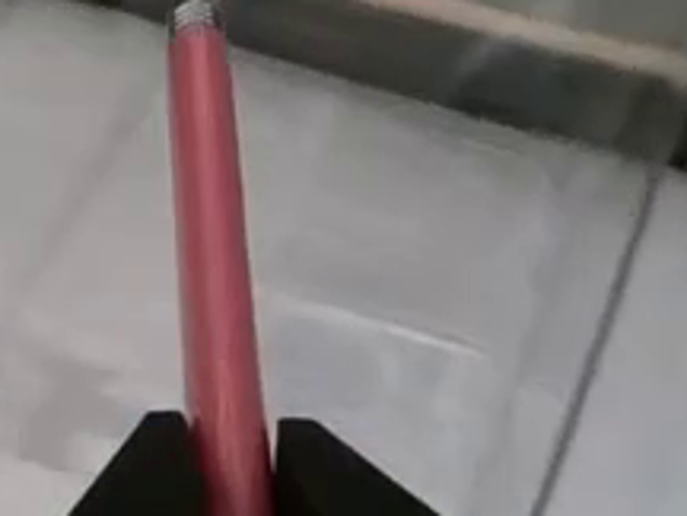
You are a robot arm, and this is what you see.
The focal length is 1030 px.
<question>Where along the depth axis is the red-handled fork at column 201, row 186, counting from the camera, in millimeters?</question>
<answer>113 millimeters</answer>
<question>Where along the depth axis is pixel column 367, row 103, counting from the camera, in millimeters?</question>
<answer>357 millimeters</answer>
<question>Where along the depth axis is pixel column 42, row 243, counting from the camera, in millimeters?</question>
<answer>326 millimeters</answer>
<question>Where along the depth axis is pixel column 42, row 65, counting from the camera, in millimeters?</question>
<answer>361 millimeters</answer>
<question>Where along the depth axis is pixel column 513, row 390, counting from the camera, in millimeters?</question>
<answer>311 millimeters</answer>
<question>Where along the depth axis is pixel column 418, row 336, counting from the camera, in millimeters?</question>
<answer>318 millimeters</answer>
